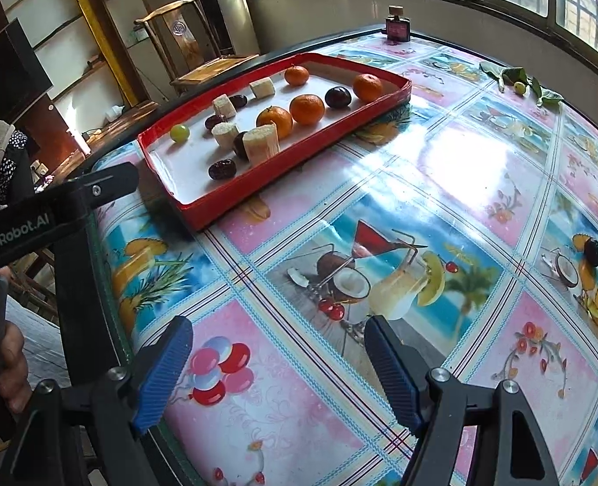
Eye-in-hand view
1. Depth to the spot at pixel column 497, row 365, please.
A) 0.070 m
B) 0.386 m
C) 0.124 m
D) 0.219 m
C
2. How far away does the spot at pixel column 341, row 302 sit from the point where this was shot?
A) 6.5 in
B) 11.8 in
A
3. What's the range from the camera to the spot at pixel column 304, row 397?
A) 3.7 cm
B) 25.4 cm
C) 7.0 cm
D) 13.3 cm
D
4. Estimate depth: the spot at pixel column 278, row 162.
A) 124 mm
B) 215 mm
B
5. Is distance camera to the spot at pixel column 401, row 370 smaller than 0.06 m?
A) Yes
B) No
B
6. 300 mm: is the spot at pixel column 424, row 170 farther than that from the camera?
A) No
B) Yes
A
